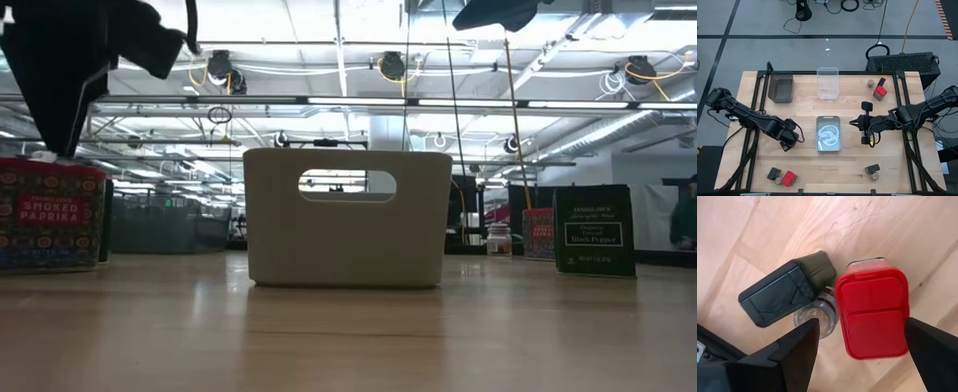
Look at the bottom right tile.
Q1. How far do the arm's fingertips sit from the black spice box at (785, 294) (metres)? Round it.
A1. 0.05

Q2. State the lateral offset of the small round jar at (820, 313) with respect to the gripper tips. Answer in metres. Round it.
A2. left by 0.03

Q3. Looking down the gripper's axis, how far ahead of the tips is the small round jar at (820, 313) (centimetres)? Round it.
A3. 4

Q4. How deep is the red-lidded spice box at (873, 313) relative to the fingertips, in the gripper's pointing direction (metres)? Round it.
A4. 0.01

